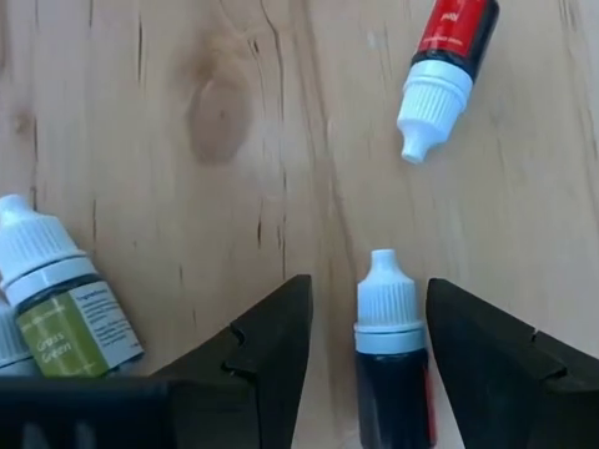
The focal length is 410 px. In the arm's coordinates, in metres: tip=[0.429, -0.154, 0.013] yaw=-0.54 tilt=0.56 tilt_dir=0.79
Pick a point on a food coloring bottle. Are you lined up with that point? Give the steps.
Food coloring bottle: pixel (389, 356)
Spot straight below the gripper: (376, 299)
Error right in the image ≈ -0.001 m
Error up in the image ≈ -0.014 m
Image right, in the arm's axes = (cos(yaw), sin(yaw)) = (cos(-0.54), sin(-0.54)) = (0.858, -0.514)
Image up, in the arm's axes = (-sin(yaw), cos(yaw)) = (0.514, 0.858)
Move = error right · image right + error up · image up = -0.001 · (0.858, -0.514) + (-0.014) · (0.514, 0.858) = (-0.008, -0.011) m
Target = tip + move = (0.429, -0.154) + (-0.008, -0.011) = (0.421, -0.165) m
Distance to move = √((-0.008)² + (-0.011)²) = 0.014 m
Lined up (within 0.02 m)? 0.014 < 0.02, so yes
